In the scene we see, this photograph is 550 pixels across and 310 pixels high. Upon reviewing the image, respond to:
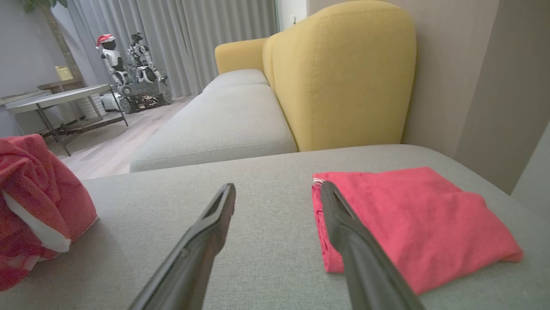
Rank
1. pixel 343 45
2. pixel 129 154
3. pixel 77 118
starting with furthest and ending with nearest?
pixel 77 118
pixel 129 154
pixel 343 45

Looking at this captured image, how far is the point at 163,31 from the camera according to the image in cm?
316.2

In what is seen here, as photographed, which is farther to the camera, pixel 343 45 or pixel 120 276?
pixel 343 45

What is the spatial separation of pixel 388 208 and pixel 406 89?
458mm

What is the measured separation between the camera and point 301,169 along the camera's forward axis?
0.423 metres

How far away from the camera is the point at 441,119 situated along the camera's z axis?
0.524m

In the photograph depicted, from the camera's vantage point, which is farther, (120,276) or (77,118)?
(77,118)

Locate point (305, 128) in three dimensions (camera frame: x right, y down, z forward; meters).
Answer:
(0.093, -0.132, 0.646)

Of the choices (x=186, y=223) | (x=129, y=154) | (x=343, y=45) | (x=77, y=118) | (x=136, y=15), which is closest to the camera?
(x=186, y=223)

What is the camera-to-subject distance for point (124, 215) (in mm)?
351

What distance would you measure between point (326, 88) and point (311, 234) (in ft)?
1.364

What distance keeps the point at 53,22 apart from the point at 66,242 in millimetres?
3919

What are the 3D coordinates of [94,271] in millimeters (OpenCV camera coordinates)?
(-234, 129, 265)

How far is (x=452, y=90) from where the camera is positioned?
481 mm

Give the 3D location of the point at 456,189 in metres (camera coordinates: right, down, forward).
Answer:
(0.262, 0.026, 0.298)

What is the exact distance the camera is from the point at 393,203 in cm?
27.3

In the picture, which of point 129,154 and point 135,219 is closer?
point 135,219

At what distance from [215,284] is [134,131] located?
2.395 meters

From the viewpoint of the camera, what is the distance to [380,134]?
625 mm

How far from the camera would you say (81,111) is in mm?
2745

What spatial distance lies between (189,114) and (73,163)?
4.482 ft

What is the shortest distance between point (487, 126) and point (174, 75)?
4006mm

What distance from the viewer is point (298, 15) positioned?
1.863 meters
